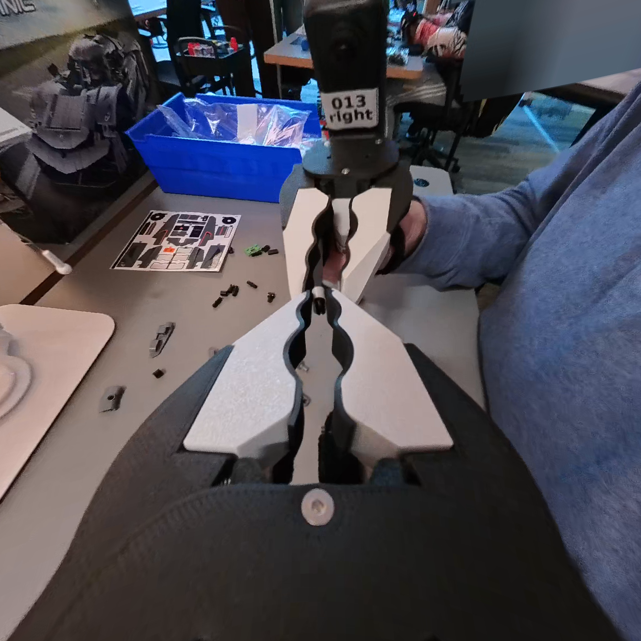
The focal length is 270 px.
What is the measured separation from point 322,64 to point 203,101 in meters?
0.525

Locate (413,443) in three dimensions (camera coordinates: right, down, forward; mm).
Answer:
(22, 29, 64)

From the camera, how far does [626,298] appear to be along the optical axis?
18.5 cm

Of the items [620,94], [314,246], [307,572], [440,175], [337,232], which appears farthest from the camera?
[440,175]

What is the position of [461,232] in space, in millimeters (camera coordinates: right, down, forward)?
(164, -102, 314)

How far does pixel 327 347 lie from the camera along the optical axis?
0.327m

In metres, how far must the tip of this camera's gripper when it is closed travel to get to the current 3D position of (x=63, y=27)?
0.566

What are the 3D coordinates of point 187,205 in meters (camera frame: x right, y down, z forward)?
(-0.243, -0.211, 0.492)

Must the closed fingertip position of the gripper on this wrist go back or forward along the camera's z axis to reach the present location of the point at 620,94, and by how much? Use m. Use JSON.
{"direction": "forward", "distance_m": 0.259}

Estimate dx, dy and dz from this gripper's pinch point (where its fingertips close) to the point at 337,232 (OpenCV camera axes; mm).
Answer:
(14, -54, 62)

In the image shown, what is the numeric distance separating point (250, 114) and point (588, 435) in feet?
2.241

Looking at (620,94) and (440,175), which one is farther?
(440,175)

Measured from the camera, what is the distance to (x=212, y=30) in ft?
7.402

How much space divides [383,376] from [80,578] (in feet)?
0.243

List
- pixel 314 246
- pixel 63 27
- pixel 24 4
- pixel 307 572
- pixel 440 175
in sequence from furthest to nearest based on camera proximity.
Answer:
pixel 440 175
pixel 63 27
pixel 24 4
pixel 314 246
pixel 307 572

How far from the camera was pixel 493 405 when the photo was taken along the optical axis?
0.914ft

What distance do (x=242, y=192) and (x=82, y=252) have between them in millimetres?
269

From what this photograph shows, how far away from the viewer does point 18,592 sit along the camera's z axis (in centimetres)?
19.5

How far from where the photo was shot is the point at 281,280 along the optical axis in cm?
38.9

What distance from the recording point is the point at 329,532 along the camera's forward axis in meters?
0.046

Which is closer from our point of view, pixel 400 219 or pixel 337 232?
pixel 400 219

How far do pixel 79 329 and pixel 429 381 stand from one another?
1.327 feet

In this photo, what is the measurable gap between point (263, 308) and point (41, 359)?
0.250 m

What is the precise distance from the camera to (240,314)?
351 millimetres

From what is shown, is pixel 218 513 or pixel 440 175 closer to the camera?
pixel 218 513

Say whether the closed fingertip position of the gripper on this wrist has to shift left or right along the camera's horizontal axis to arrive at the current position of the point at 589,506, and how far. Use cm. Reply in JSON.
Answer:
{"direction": "right", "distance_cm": 17.7}

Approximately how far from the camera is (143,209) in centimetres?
47.8
